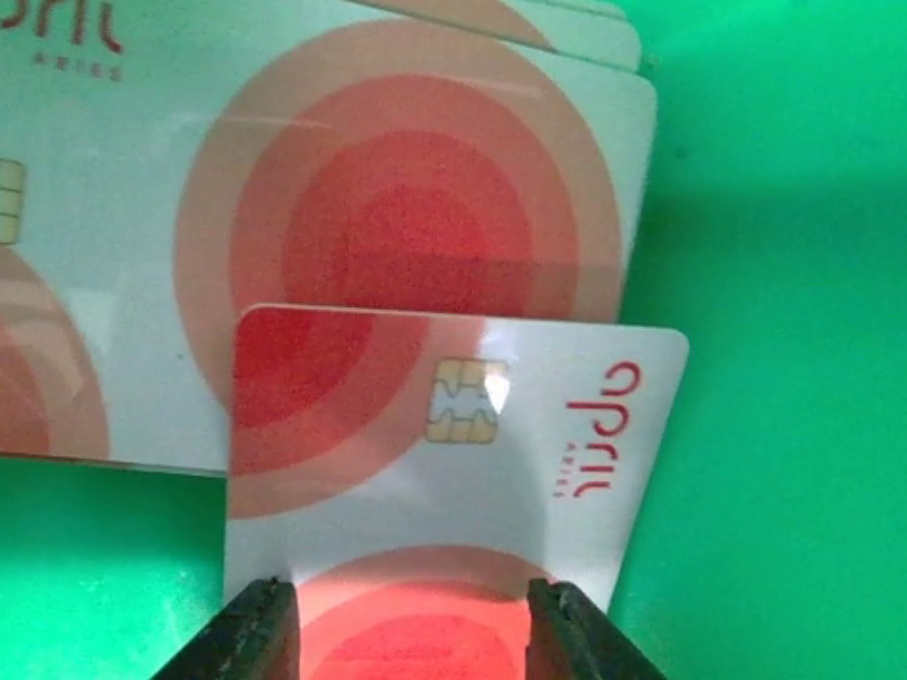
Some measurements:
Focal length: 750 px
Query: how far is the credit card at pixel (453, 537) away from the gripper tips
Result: 0.5 inches
